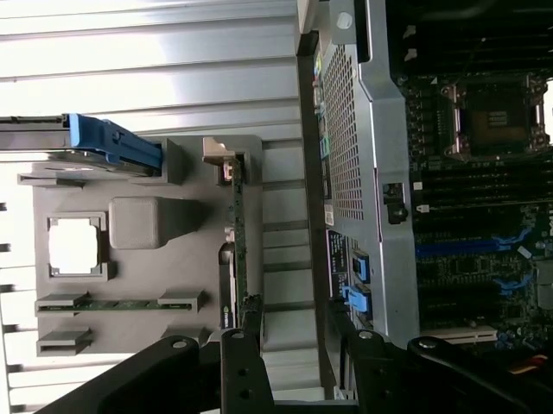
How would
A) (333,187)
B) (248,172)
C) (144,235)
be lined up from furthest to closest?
(248,172), (333,187), (144,235)

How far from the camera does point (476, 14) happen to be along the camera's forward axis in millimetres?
302

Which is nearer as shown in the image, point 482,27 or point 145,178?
point 145,178

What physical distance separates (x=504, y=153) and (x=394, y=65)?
12.9 cm

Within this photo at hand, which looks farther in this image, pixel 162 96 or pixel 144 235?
pixel 162 96

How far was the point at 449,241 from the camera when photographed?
313mm

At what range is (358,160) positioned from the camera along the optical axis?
0.19 meters

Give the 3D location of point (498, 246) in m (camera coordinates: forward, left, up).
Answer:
(0.310, -0.205, -0.032)

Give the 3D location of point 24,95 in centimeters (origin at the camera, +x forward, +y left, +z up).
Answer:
(32.8, 24.4, 11.3)

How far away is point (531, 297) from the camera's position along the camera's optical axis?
316 mm

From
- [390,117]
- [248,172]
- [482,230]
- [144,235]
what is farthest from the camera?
[482,230]

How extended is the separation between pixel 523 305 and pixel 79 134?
0.38 metres

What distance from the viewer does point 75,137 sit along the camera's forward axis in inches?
6.42

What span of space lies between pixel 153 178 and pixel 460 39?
301 millimetres

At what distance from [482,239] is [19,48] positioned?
18.81 inches

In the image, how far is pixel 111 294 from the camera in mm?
324

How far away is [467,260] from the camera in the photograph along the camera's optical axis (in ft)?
1.03

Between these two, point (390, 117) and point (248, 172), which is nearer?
point (390, 117)

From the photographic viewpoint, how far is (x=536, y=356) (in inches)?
11.15

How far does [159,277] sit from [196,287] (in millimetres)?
37

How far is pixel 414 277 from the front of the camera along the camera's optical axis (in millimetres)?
163

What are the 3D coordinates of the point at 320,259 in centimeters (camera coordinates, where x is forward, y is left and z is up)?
(31.6, -4.2, -4.5)

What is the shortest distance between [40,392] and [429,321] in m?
0.39
